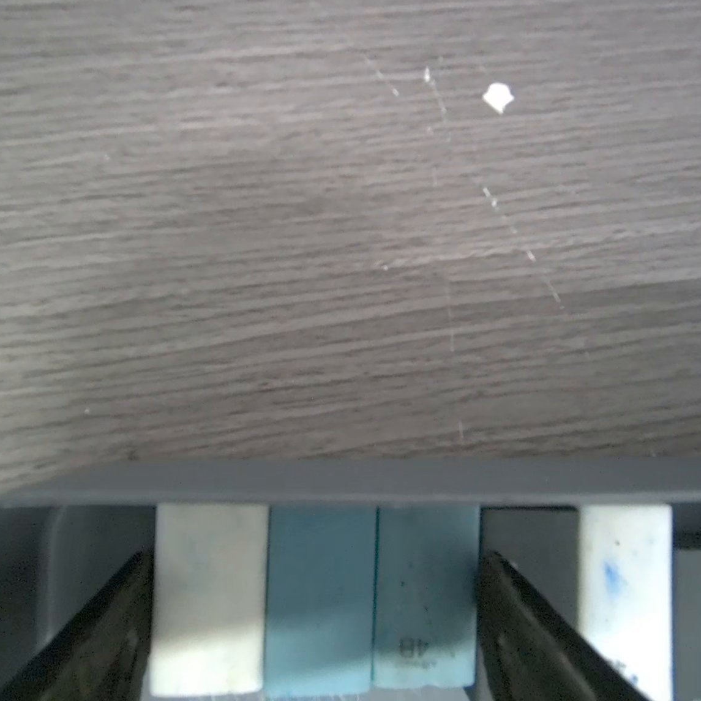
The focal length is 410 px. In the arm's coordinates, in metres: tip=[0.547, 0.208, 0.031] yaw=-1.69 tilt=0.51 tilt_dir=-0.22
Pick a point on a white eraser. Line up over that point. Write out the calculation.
White eraser: pixel (208, 596)
Where the gripper would land: (328, 570)
Gap right in the picture ≈ -0.024 m
Gap up in the picture ≈ 0.002 m
Picture right, in the arm's axes = (cos(yaw), sin(yaw)) = (cos(-1.69), sin(-1.69)) = (-0.119, -0.993)
Picture up, in the arm's axes = (-sin(yaw), cos(yaw)) = (0.993, -0.119)
Move = gap right · picture right + gap up · picture up = -0.024 · (-0.119, -0.993) + 0.002 · (0.993, -0.119) = (0.005, 0.024) m
Goal = tip + move = (0.547, 0.208) + (0.005, 0.024) = (0.552, 0.232) m
Length of the move = √(0.005² + 0.024²) = 0.025 m
Lined up before the move (within 0.02 m)? 0.025 ≥ 0.02, so no
